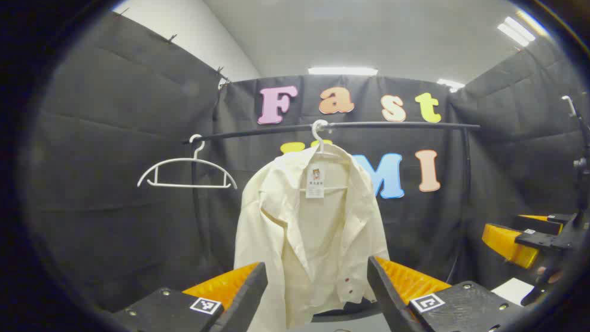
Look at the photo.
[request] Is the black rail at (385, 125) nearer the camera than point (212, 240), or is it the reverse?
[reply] The black rail at (385, 125)
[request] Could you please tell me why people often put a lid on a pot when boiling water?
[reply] A lid keeps heat in, so the water boils sooner.
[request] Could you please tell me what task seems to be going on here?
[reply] A robot or hand-held gripper seems to be handling a garment on a hanging rail.
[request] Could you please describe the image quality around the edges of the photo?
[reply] Dark and curved, like a fisheye view.
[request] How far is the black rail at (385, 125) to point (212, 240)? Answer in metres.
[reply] Roughly 1.45 metres
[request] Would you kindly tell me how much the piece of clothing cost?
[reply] I'm sorry, but I can't tell its price from the photo.
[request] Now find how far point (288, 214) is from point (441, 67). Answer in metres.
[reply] Roughly 2.96 metres
